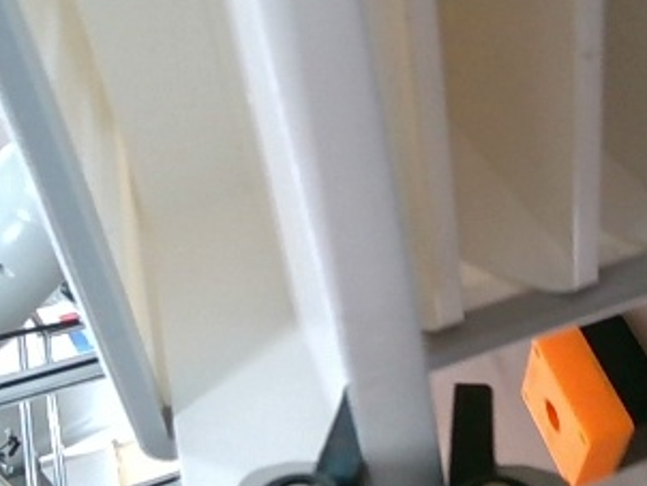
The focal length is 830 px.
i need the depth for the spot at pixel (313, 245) Somewhere near 4.3 in.
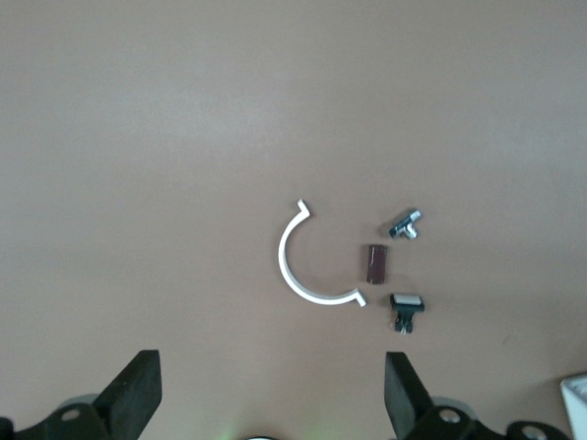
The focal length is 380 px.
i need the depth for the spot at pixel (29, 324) Somewhere near 27.9 in.
